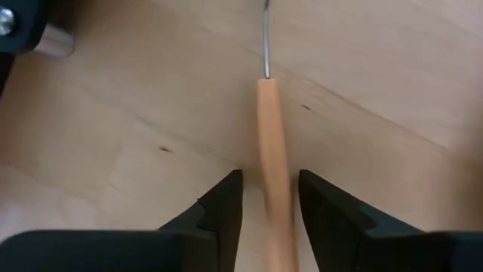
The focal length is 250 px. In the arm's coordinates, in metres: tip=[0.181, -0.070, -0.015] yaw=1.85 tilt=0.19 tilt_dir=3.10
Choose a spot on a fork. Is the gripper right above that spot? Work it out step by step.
Fork: pixel (272, 158)
Spot straight below the gripper: (266, 181)
Offset right in the image ≈ 0.001 m
Offset up in the image ≈ 0.014 m
Image right, in the arm's axes = (cos(yaw), sin(yaw)) = (cos(1.85), sin(1.85)) = (-0.276, 0.961)
Image up, in the arm's axes = (-sin(yaw), cos(yaw)) = (-0.961, -0.276)
Move = offset right × image right + offset up × image up = 0.001 × (-0.276, 0.961) + 0.014 × (-0.961, -0.276) = (-0.014, -0.003) m
Target = tip + move = (0.181, -0.070) + (-0.014, -0.003) = (0.167, -0.073) m
Distance to move = √((-0.014)² + (-0.003)²) = 0.014 m
Lined up (within 0.02 m)? 0.014 < 0.02, so yes
